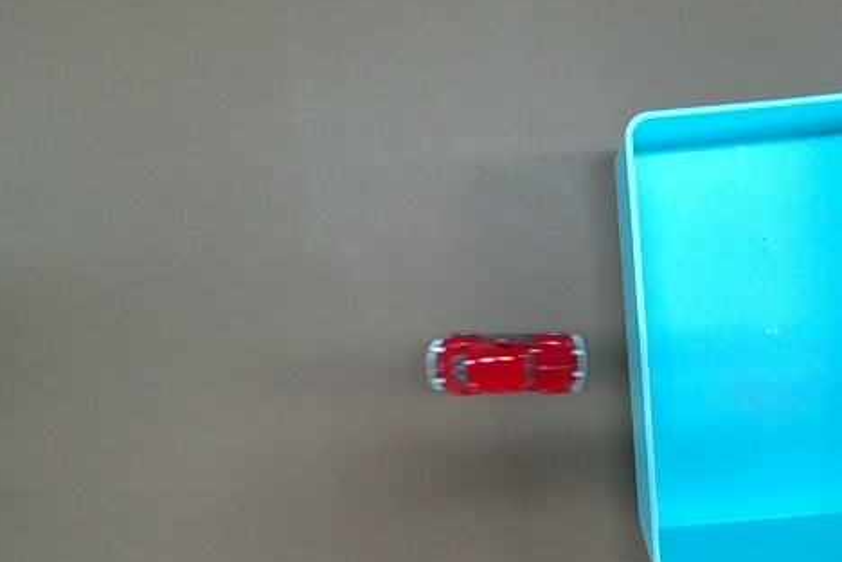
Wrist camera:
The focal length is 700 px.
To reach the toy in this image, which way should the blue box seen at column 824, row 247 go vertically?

Down.

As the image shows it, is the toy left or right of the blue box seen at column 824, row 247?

Left.

